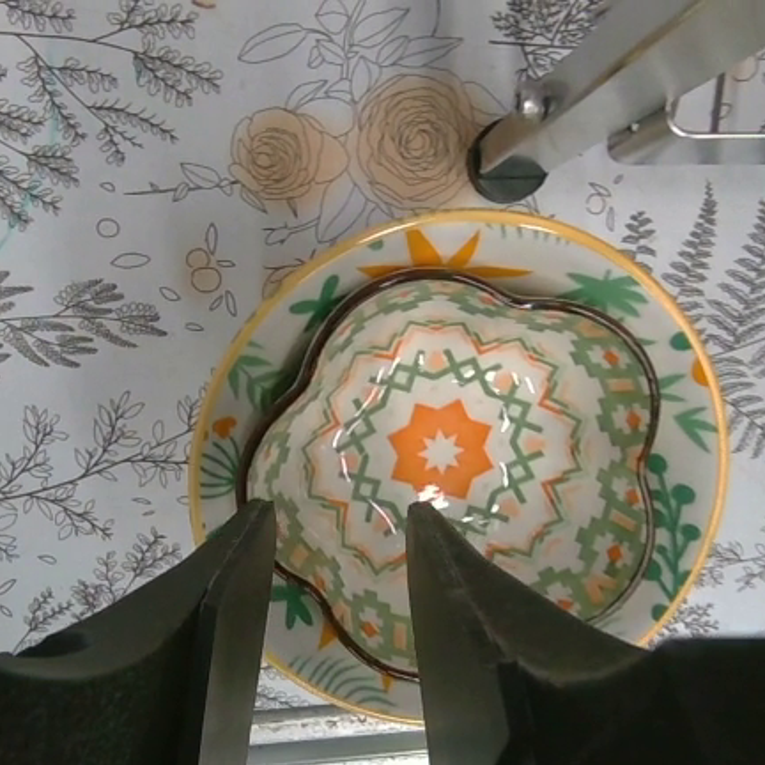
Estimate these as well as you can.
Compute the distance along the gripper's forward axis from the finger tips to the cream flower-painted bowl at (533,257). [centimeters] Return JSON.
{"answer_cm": 4.3}

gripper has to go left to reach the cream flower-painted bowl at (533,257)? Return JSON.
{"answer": false}

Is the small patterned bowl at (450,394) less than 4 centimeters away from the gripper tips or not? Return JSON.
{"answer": false}

